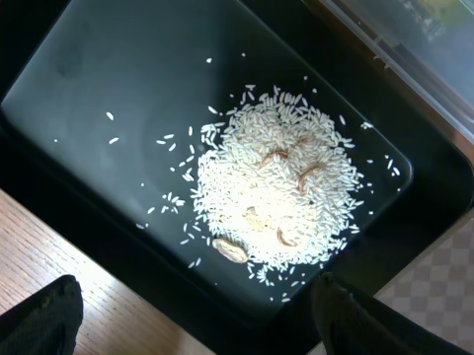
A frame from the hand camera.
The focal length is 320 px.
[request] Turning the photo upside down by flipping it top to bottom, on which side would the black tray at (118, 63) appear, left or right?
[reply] left
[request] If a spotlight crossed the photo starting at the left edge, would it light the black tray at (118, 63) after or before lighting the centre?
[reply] before
